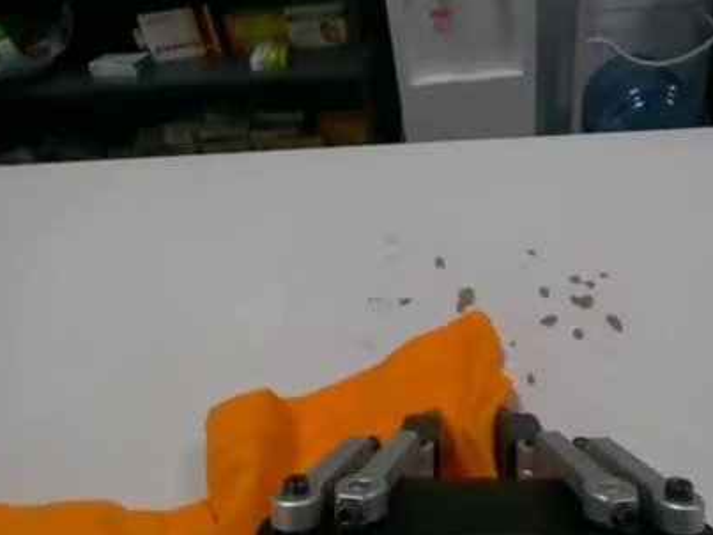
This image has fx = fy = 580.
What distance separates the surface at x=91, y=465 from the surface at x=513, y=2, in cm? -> 114.6
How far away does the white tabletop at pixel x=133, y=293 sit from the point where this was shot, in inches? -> 12.9
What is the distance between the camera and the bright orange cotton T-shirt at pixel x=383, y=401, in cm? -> 24.7
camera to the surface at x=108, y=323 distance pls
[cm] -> 31.2
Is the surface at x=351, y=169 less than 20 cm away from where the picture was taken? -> No
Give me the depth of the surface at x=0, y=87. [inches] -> 61.8
